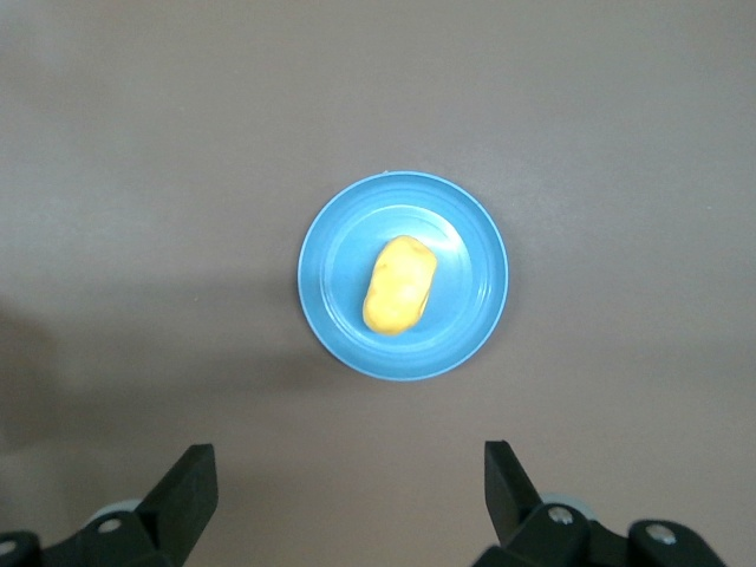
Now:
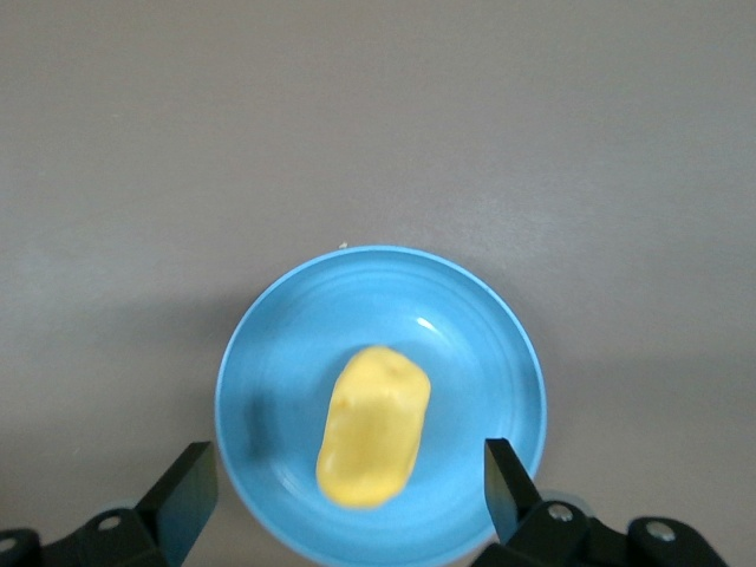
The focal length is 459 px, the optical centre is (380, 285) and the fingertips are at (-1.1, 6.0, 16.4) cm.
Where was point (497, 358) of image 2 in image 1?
[480, 251]
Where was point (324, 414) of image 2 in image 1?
[368, 277]
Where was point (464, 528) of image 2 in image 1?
[449, 359]
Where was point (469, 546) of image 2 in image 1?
[451, 368]
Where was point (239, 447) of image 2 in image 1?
[312, 298]
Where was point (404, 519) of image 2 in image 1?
[413, 352]
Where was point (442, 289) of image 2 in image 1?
[448, 205]
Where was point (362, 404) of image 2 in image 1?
[395, 266]
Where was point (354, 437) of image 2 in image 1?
[389, 286]
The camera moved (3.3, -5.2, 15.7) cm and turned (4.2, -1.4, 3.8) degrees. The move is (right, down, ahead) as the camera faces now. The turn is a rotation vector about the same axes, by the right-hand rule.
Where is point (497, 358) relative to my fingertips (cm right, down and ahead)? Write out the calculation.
Match in image 1: (480, 251)
Lens distortion: small
With the camera's turn undone = (480, 251) rotated by (-4.2, 1.4, -3.8) degrees = (490, 278)
Disparity in y = 278 - 358 = -80 px
Pixels from centre = 278 - 285 = -7 px
Depth = (focal length * move down - pixels from centre * move ahead) / disparity = (459 * (-5.2) - (-7) * 15.7) / (-80) = (-2386.8 - (-109.9)) / (-80) = -2276.9 / (-80) = 28.5 cm
Right of the camera = (x - centre x) * depth / focal length = (497 - 380) * 28.5 / 459 = 7.3 cm
Down from the camera = (y - centre y) * depth / focal length = (358 - 285) * 28.5 / 459 = 4.5 cm
From the fingertips = (right, down, depth) - fingertips = (7.3, 4.5, 28.5) - (-1.1, 6.0, 16.4) = (8.4, -1.5, 12.1) cm
Would closing now pinch that exact spot? no
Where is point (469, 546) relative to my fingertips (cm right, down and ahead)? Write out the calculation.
Match in image 1: (451, 368)
Lens distortion: small
With the camera's turn undone = (451, 368) rotated by (-4.2, 1.4, -3.8) degrees = (470, 398)
Disparity in y = 398 - 546 = -148 px
Pixels from centre = 398 - 285 = 113 px
Depth = (focal length * move down - pixels from centre * move ahead) / disparity = (459 * (-5.2) - 113 * 15.7) / (-148) = (-2386.8 - 1774.1) / (-148) = -4160.9 / (-148) = 28.1 cm
Right of the camera ~ 5.5 cm
Down from the camera ~ 16.2 cm
From the fingertips = (right, down, depth) - fingertips = (5.5, 16.2, 28.1) - (-1.1, 6.0, 16.4) = (6.6, 10.2, 11.7) cm
Would closing now pinch that exact spot? no
